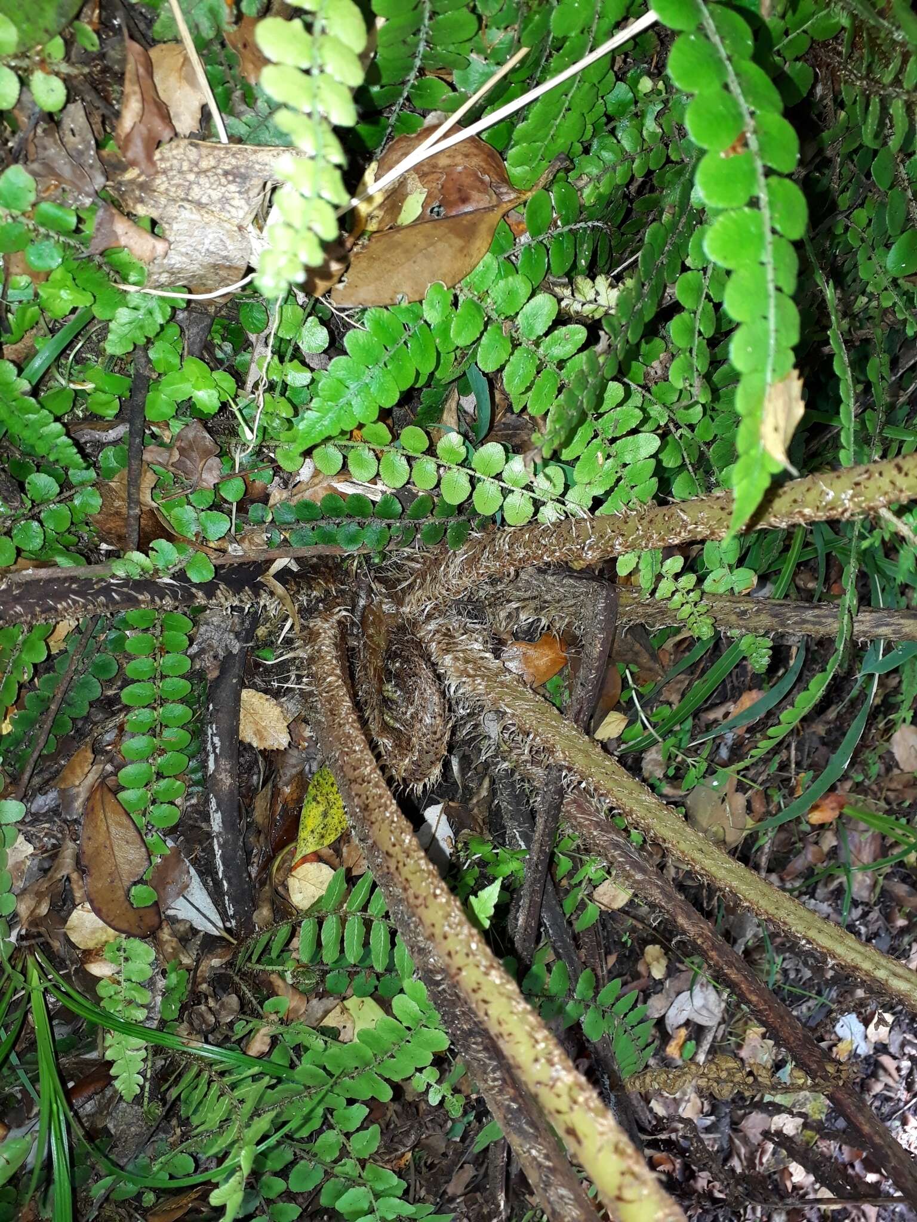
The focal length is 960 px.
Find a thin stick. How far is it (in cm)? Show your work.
Location: (510, 104)
Opposite edges: (339, 214), (657, 18)
Size in the image = √((657 − 339)² + (214 − 18)²) = 374 px
Physical size ≈ 12.7 cm
Distance from the camera = focal length × physical size / size in the image = 960 × 12.7 / 374 = 32.6 cm
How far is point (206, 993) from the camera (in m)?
0.538
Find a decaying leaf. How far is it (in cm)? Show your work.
Location: (427, 221)
Opposite edges: (348, 304), (493, 150)
Size in the image = √((493 − 348)² + (304 − 150)²) = 212 px
Physical size ≈ 8.1 cm
Distance from the camera = focal length × physical size / size in the image = 960 × 8.1 / 212 = 36.7 cm
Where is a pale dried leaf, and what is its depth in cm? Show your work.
Location: (202, 208)
Opposite edges: (170, 284), (229, 144)
Size in the image = √((229 − 170)² + (284 − 144)²) = 152 px
Physical size ≈ 5.4 cm
Distance from the camera = focal length × physical size / size in the image = 960 × 5.4 / 152 = 34.1 cm
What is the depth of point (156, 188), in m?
0.340
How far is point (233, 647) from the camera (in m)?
0.508
